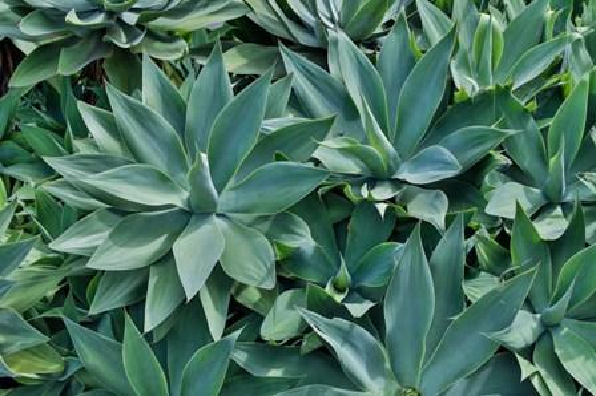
- What is the direct line distance between the rosette of leaves located at (184,188) and the green leaf located at (409,311)? Tell me briefly.
- Straight line: 0.74 m.
- Check which of point (51,12) and the rosette of leaves located at (184,188) is farther from the camera. Answer in a sentence.
- The more distant is point (51,12).
- How far does the camera sit from point (349,311)? Tell me briefly.
- About 3.06 m from the camera.
- Quick one: depth of the green leaf located at (409,311)? Tell me briefly.
- Approximately 2.95 m.
- Camera-to-point (560,254) range? Tell me briefly.
- Close to 3.10 m.
- How far into the scene is point (482,106), counting from the camera? Tell me briefly.
- Estimated at 3.34 m.
